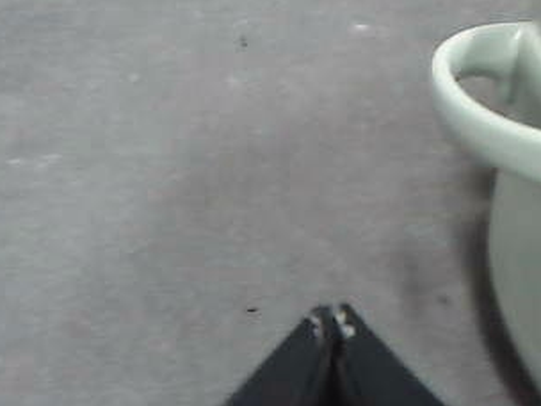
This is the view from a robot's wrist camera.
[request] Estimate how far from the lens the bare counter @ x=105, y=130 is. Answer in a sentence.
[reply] From where the picture was taken, the bare counter @ x=105, y=130 is about 431 mm away.
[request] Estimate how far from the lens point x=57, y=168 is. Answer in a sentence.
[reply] From where the picture was taken, point x=57, y=168 is about 403 mm away.
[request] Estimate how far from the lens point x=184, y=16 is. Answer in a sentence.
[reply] From where the picture was taken, point x=184, y=16 is about 553 mm away.
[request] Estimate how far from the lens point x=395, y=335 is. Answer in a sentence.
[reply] From where the picture was taken, point x=395, y=335 is about 296 mm away.
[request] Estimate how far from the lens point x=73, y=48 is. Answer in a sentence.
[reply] From where the picture was taken, point x=73, y=48 is about 519 mm away.
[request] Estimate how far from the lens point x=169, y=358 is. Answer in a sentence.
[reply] From where the picture was taken, point x=169, y=358 is about 295 mm away.
